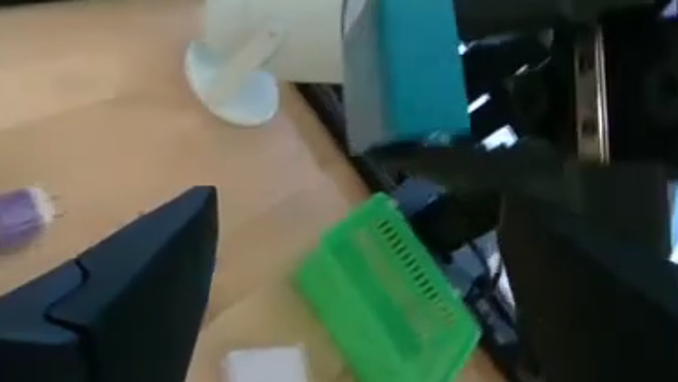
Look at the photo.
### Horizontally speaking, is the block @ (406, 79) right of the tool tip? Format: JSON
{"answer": true}

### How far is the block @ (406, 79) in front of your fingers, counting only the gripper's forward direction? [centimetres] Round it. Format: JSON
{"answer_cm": 2}

